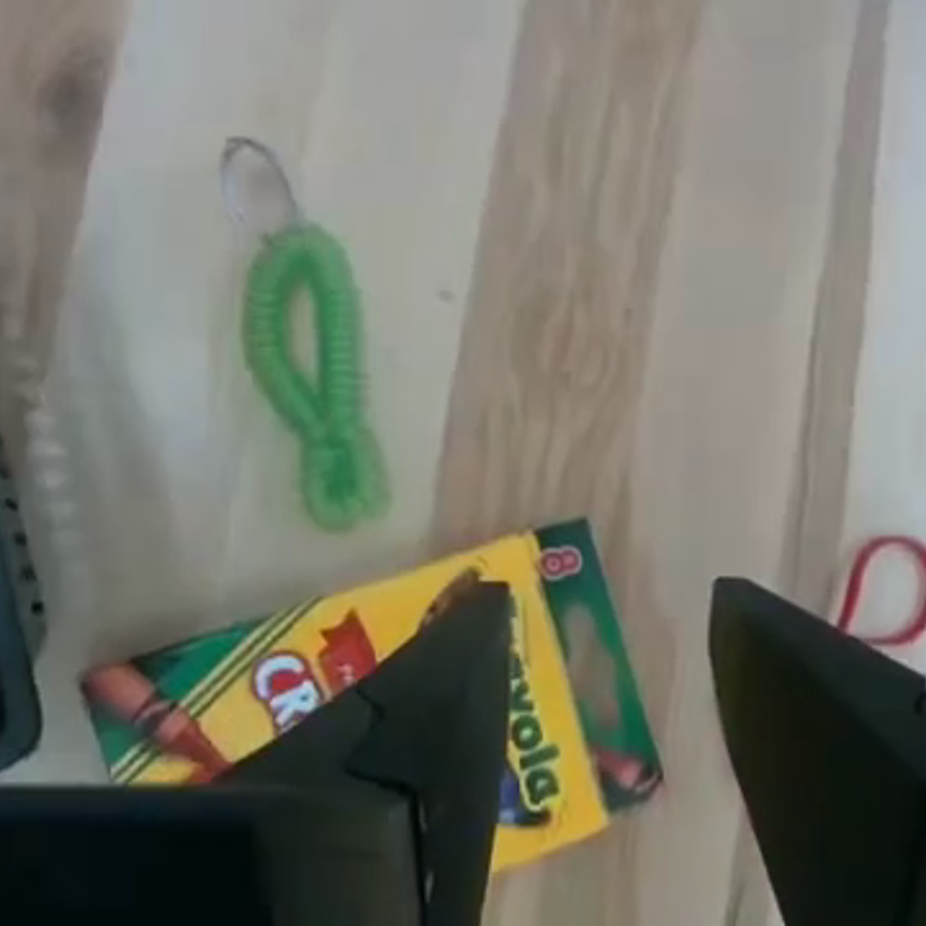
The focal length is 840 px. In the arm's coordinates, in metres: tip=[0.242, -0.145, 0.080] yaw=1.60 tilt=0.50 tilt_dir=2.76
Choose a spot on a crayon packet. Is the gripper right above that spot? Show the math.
Crayon packet: pixel (399, 613)
Going straight down, the gripper lands at: (508, 591)
Offset right in the image ≈ -0.026 m
Offset up in the image ≈ -0.004 m
Image right, in the arm's axes = (cos(yaw), sin(yaw)) = (cos(1.60), sin(1.60)) = (-0.029, 1.000)
Image up, in the arm's axes = (-sin(yaw), cos(yaw)) = (-1.000, -0.029)
Move = offset right × image right + offset up × image up = -0.026 × (-0.029, 1.000) + (-0.004) × (-1.000, -0.029) = (0.005, -0.026) m
Target = tip + move = (0.242, -0.145) + (0.005, -0.026) = (0.247, -0.171) m
Distance to move = √(0.005² + (-0.026)²) = 0.026 m
Lined up (within 0.02 m)? 0.026 ≥ 0.02, so no
